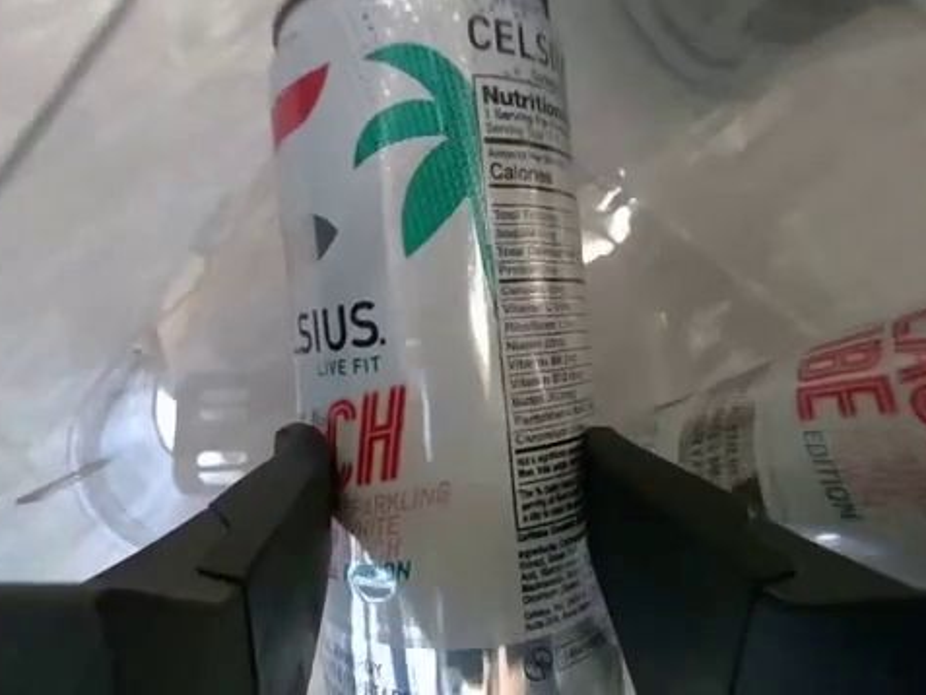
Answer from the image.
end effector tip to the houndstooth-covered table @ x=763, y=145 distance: Not in view
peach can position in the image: x=424, y=290
